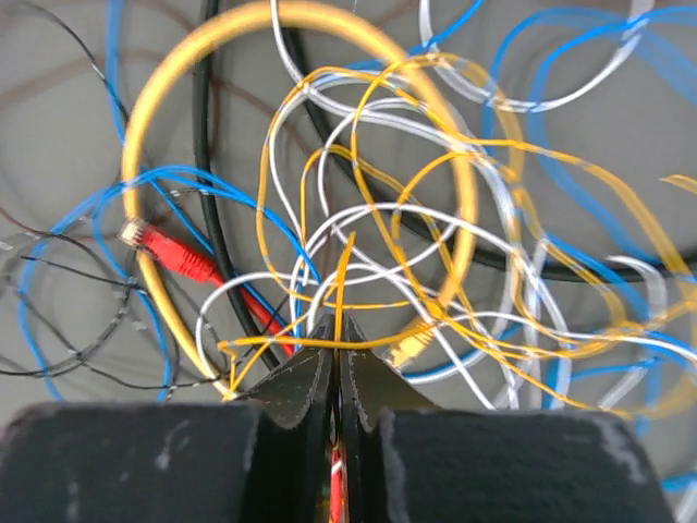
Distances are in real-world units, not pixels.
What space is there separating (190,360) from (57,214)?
3.91 inches

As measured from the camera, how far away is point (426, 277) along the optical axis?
0.193 metres

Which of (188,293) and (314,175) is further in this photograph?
(188,293)

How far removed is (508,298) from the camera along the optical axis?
191mm

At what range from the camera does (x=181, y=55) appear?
174 mm

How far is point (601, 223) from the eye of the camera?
0.592 feet

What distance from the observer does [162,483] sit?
30mm

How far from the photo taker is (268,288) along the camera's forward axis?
204 millimetres

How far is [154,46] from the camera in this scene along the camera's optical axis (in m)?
0.189

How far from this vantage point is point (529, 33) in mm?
169

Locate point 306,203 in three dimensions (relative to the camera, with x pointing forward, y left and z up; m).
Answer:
(0.192, 0.019, 0.028)

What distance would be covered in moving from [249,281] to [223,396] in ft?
0.214

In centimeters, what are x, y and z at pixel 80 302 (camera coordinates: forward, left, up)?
(22.2, 14.1, -2.0)

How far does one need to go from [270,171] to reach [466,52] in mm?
96

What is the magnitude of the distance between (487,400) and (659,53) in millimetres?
162

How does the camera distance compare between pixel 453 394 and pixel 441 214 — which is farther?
pixel 453 394

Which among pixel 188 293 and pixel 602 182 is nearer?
pixel 602 182

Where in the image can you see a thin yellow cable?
(341, 278)
